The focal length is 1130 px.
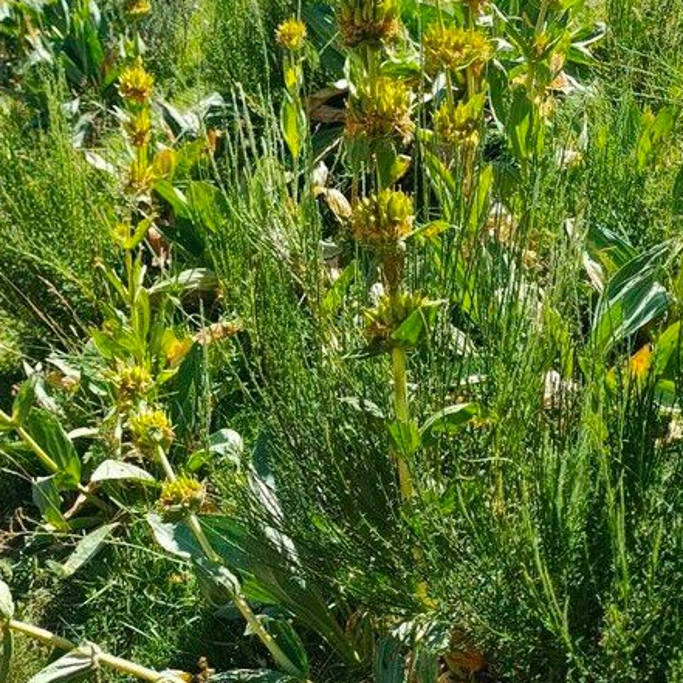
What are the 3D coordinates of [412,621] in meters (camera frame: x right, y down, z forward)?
(0.11, 0.45, 1.79)

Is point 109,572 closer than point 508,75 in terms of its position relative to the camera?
Yes

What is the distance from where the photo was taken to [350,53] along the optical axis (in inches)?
66.9

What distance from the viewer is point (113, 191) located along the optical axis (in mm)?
3270

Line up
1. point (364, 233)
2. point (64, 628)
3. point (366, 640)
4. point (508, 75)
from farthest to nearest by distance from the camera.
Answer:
point (508, 75) > point (64, 628) > point (366, 640) > point (364, 233)

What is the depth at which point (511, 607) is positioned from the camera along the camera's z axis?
1.63 meters

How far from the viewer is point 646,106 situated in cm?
281

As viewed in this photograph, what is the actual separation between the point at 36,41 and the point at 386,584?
321 cm

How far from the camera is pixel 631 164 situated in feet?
8.66

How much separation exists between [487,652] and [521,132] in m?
1.09

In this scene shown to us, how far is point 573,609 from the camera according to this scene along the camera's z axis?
5.31 ft

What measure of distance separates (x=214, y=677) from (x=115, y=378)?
0.62 metres

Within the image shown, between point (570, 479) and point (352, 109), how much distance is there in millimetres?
632

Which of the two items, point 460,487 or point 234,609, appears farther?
point 234,609

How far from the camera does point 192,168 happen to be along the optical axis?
3.22 metres

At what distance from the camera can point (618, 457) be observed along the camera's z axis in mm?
1662

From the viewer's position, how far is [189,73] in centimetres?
432

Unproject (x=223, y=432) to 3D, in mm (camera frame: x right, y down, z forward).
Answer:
(-248, 192, 2368)

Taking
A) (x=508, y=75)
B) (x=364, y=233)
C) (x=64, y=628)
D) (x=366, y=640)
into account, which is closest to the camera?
(x=364, y=233)

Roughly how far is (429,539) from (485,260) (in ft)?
1.65

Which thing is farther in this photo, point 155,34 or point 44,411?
point 155,34

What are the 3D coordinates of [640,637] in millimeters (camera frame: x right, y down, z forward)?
(381, 377, 1439)

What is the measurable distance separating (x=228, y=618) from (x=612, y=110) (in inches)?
64.5
